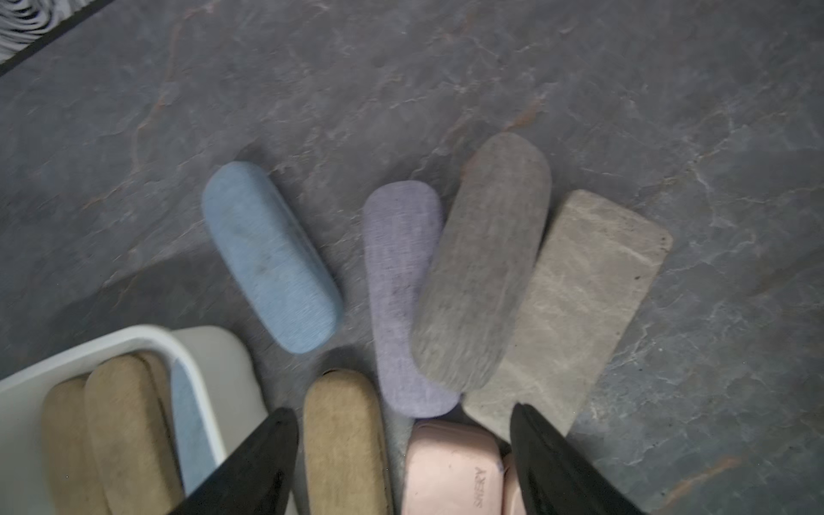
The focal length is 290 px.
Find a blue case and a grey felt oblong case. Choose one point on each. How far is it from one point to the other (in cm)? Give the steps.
Blue case: at (267, 251), depth ≈ 22.3 cm
Grey felt oblong case: at (490, 240), depth ≈ 17.1 cm
Difference across the image ≈ 15.7 cm
Depth difference = 22.3 - 17.1 = 5.2 cm
Straight-line distance = √(difference across the image² + depth difference²) = √(15.7² + 5.2²) = 16.5 cm
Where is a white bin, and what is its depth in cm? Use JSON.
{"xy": [207, 349], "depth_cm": 21.6}
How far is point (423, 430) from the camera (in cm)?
21.6
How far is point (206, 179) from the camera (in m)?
0.277
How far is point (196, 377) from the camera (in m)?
0.193
